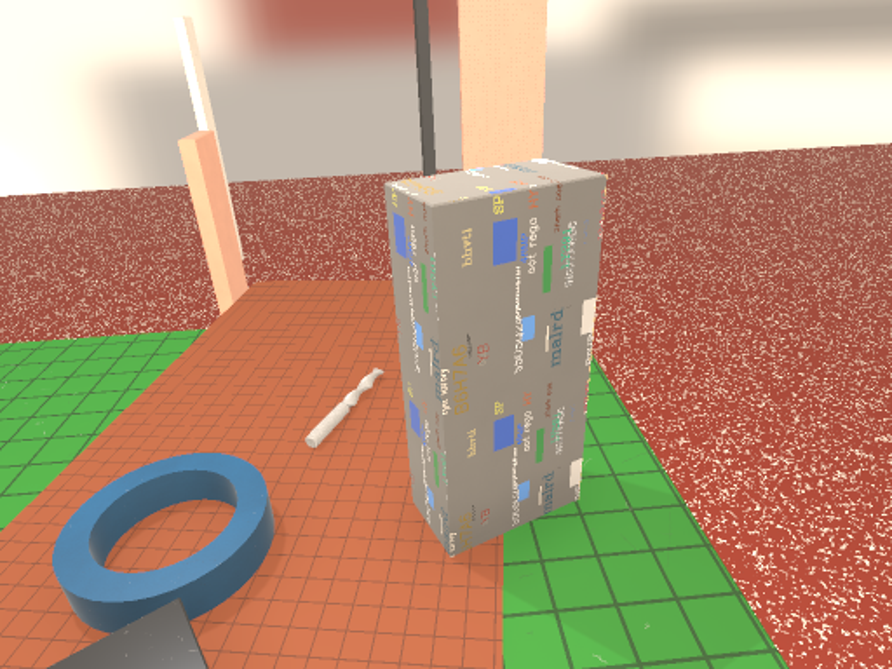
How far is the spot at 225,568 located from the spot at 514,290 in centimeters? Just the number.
20.1
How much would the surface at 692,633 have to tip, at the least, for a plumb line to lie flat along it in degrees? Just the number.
90
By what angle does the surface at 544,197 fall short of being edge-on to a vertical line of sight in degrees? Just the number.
0
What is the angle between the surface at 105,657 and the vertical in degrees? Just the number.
90
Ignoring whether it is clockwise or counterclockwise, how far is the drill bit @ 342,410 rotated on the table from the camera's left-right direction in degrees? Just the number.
68
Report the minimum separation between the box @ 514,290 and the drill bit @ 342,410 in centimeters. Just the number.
8.8
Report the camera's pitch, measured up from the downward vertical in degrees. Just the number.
62
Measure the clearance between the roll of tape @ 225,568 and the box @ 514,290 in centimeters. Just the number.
8.3
